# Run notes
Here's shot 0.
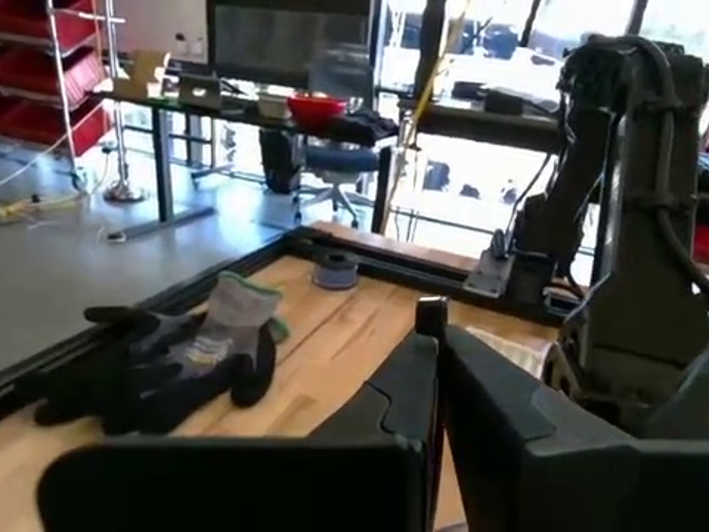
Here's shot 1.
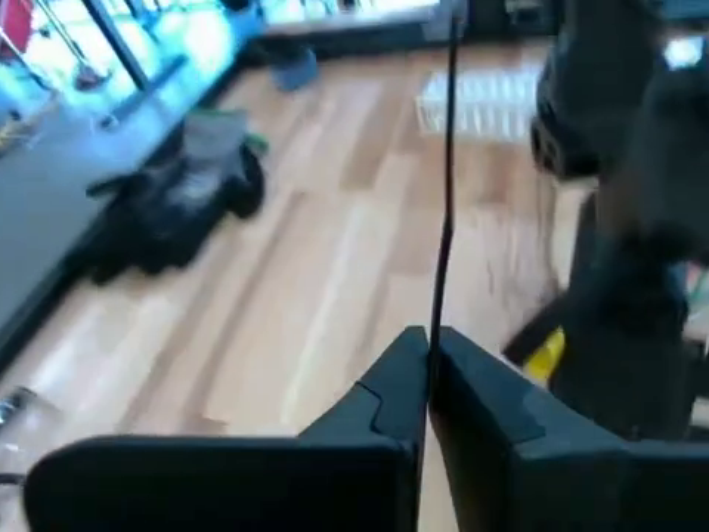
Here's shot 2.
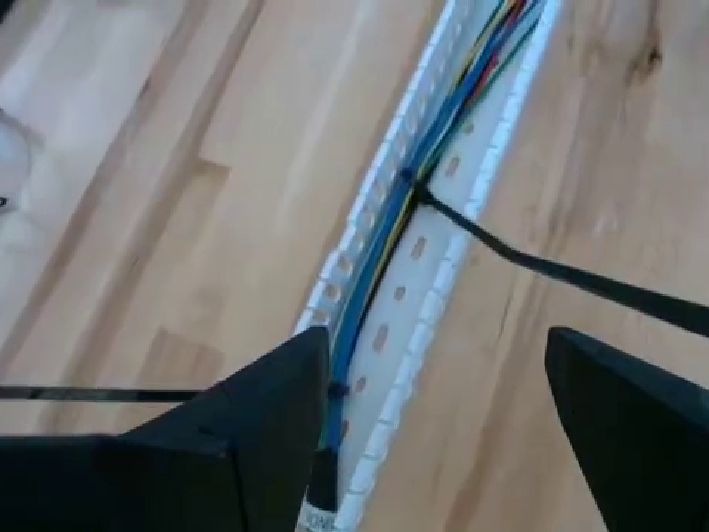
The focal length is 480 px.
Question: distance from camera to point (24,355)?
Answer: about 29.2 cm

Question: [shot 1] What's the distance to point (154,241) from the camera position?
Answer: about 46.0 cm

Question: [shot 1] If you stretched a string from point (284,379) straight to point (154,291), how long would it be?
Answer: about 18.0 cm

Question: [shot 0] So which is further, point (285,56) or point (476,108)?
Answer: point (285,56)

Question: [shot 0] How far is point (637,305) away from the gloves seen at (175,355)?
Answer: about 39.6 cm

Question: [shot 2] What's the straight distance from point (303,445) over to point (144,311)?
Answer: about 22.6 cm

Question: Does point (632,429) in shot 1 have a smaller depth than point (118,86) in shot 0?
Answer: yes

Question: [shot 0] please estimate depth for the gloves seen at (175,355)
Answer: about 46.5 cm

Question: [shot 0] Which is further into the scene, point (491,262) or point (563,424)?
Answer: point (491,262)

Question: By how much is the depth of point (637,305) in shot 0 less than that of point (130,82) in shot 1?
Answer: 323.7 cm

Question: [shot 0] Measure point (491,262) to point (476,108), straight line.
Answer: about 46.2 cm

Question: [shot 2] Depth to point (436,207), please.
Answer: about 25.9 cm

